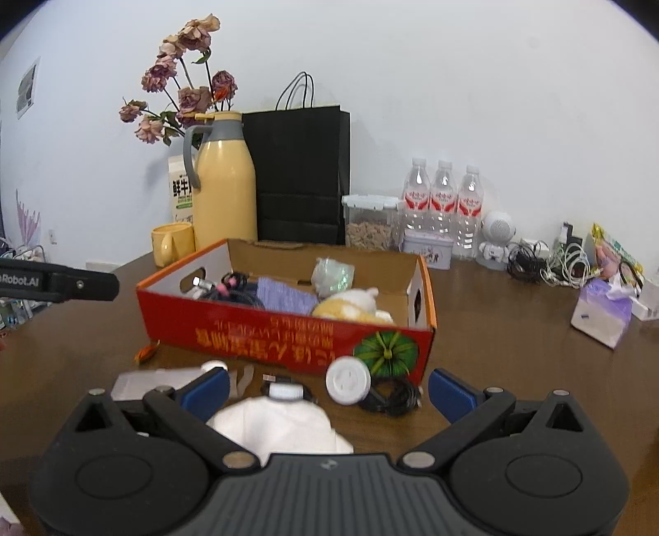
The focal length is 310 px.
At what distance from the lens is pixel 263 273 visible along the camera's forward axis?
1.681ft

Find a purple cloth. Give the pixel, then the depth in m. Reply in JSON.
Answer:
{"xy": [284, 298], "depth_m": 0.399}

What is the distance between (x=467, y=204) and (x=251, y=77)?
64.3cm

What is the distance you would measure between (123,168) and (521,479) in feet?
4.067

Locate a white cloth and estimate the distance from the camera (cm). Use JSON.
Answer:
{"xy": [280, 429], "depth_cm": 21.7}

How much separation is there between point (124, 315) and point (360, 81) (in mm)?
697

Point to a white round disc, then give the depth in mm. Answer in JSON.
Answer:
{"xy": [348, 380], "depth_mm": 257}

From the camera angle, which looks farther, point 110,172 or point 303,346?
point 110,172

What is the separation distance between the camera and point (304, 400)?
247 mm

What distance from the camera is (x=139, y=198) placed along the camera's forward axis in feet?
2.903

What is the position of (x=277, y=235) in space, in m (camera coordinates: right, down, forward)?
(-0.121, -0.144, 0.690)

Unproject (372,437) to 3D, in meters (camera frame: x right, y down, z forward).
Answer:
(0.034, 0.112, 0.228)

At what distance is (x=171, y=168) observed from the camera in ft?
2.011

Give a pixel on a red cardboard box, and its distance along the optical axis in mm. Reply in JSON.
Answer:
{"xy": [264, 334], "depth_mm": 282}

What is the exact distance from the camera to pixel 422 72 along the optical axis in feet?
1.807

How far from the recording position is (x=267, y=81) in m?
0.640

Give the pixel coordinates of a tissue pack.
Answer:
[601,313]

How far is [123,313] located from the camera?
0.392m

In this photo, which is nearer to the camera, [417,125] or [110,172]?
[417,125]

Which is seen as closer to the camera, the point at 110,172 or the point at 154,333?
the point at 154,333

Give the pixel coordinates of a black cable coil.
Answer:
[391,398]

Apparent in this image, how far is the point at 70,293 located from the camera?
12.8cm

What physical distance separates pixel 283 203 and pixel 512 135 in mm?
574
